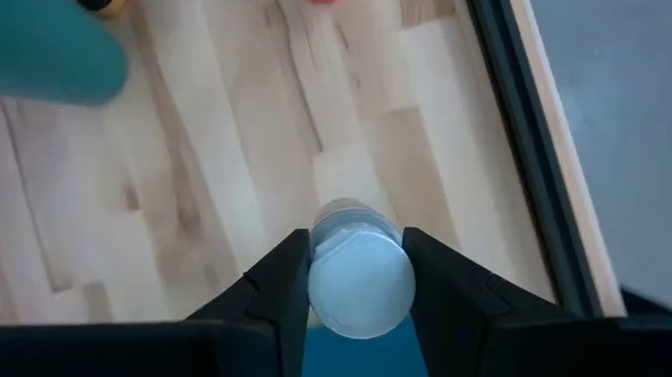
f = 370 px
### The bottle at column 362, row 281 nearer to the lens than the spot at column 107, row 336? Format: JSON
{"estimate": false}

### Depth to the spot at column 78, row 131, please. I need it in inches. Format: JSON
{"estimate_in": 11}

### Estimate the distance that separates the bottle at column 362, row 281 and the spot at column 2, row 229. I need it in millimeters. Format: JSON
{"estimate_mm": 327}

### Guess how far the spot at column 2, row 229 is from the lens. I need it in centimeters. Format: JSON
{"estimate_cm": 28}

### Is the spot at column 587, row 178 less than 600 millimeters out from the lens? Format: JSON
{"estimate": false}

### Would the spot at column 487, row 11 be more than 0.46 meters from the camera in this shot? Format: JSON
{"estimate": false}

